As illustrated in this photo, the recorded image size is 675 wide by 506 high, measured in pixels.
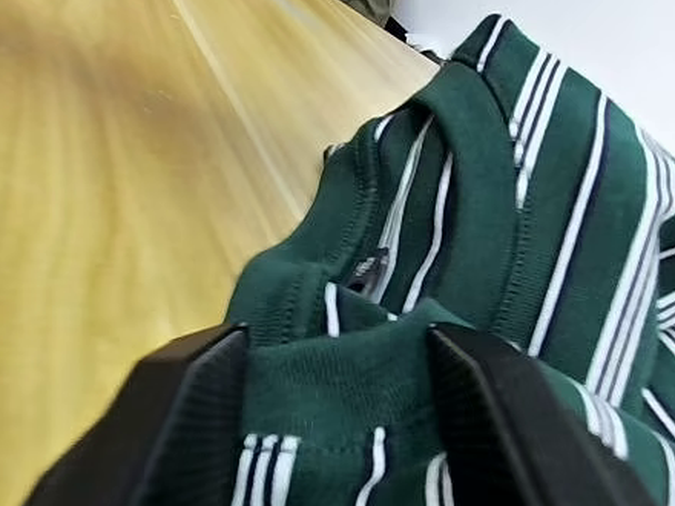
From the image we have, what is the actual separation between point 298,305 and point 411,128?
70 mm

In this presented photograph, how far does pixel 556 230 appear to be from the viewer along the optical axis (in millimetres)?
123

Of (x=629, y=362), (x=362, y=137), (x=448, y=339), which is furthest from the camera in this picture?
(x=362, y=137)

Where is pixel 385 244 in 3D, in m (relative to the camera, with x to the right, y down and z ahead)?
(0.015, -0.002, 0.144)

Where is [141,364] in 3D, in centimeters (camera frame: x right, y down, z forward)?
(-3.2, 1.8, 7.5)

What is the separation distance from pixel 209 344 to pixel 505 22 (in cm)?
12.8

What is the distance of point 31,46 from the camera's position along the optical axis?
17.4 cm

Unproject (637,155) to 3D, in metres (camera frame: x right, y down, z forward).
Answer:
(0.081, -0.026, 0.127)

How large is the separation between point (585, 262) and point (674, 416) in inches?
2.09

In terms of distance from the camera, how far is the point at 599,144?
0.128 meters

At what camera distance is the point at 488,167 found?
132 mm

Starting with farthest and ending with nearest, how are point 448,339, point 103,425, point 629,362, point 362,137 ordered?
point 362,137, point 629,362, point 448,339, point 103,425

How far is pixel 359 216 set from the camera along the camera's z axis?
0.149 metres

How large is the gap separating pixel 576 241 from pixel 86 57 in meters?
0.188

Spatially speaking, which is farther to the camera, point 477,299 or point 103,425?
point 477,299

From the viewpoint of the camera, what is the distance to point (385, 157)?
5.98 inches

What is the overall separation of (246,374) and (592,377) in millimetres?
84

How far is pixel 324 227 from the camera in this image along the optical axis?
15.3 centimetres

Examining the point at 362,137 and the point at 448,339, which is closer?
the point at 448,339

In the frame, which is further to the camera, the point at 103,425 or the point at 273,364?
the point at 273,364

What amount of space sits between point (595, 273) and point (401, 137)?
7.0cm

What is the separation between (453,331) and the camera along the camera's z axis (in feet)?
0.311

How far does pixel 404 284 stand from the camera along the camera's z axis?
5.39 inches
